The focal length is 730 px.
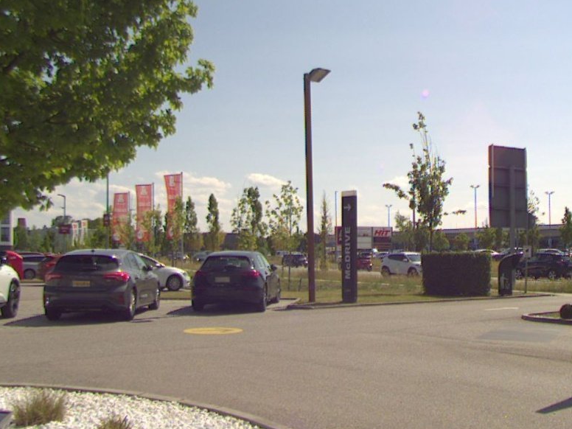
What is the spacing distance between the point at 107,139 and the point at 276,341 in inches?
321

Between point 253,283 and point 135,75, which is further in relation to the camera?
point 253,283

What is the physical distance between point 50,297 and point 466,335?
8273 mm

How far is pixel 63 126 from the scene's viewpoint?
11.2 ft

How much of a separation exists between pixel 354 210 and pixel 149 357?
11.2 m

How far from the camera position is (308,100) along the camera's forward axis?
1996cm

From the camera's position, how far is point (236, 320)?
594 inches

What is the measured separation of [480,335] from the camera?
485 inches

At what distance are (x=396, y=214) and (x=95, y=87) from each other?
72.2 meters

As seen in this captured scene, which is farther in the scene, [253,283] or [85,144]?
[253,283]

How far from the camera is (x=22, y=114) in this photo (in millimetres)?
3698

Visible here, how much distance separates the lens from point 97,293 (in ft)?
48.6

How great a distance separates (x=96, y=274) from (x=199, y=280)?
2.97m

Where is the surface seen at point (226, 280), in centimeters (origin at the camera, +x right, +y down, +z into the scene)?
(-137, 151, 1727)

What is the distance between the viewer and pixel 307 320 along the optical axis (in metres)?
15.0

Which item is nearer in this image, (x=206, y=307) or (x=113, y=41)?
(x=113, y=41)

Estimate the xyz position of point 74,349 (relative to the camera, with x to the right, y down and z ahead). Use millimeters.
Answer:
(-3004, 1861, 10611)

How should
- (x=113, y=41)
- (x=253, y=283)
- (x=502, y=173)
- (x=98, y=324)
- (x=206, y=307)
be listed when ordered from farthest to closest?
(x=502, y=173) → (x=206, y=307) → (x=253, y=283) → (x=98, y=324) → (x=113, y=41)

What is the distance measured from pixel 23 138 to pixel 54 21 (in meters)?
0.77

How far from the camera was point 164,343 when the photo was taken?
11.1 metres

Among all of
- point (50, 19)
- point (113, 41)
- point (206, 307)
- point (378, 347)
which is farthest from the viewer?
point (206, 307)

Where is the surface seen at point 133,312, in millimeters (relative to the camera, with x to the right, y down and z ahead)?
(-3521, 2197, 17253)

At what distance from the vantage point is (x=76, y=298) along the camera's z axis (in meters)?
14.8
